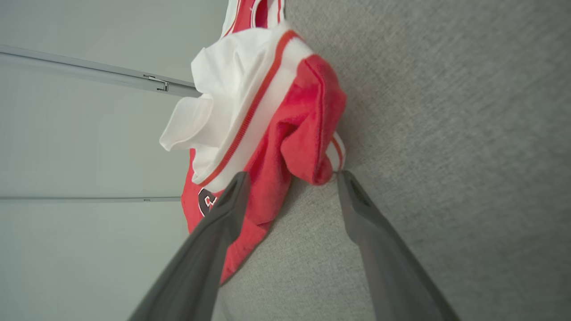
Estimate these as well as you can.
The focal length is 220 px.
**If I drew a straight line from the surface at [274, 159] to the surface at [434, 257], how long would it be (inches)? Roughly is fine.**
3

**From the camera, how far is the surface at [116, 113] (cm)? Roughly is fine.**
79

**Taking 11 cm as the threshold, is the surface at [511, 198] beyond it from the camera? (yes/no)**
no

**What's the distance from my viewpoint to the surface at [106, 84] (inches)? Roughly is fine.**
27

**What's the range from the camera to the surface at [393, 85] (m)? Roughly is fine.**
0.09

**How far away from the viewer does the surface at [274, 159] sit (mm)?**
111

